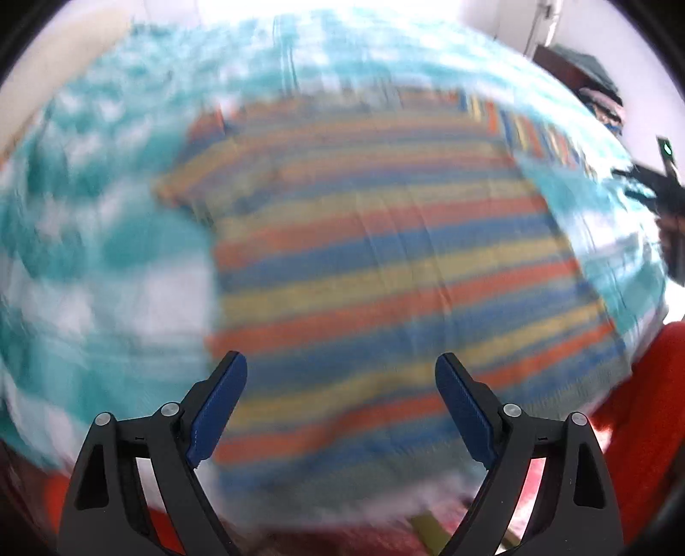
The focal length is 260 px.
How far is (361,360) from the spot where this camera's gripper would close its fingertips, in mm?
54

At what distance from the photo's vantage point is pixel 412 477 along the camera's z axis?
0.14 metres

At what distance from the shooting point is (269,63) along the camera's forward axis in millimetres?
409

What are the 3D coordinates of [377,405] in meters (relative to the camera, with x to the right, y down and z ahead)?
(0.025, 0.082, 0.163)

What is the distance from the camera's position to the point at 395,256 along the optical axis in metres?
0.21

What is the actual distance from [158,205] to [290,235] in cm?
17.7

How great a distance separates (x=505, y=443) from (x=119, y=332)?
288 mm

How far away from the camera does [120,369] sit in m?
0.17

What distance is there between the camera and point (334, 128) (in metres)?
0.29

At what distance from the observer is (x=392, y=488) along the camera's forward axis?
0.14 m

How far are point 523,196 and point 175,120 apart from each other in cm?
52.9

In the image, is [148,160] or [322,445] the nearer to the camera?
[322,445]

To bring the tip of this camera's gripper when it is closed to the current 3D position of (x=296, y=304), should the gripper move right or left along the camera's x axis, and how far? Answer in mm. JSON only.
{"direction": "left", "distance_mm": 32}

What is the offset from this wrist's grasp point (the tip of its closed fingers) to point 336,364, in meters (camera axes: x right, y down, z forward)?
(-0.002, 0.022, 0.047)

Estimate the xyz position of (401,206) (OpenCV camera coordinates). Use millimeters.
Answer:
(58, -72, 236)

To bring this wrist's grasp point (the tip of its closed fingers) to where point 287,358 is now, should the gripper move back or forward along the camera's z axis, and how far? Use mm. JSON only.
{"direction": "forward", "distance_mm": 48}

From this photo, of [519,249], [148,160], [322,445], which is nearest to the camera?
[322,445]

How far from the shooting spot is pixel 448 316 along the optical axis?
0.19 metres

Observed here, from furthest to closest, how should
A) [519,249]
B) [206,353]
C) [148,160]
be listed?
[148,160]
[519,249]
[206,353]

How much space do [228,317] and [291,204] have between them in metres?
0.12

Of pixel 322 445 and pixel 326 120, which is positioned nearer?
pixel 322 445

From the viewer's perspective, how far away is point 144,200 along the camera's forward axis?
0.25 metres

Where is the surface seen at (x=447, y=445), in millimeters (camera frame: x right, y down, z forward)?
(75, 113, 147)

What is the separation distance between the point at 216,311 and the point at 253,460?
0.12 metres

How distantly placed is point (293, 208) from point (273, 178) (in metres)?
0.05

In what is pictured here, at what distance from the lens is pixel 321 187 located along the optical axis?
0.809 feet
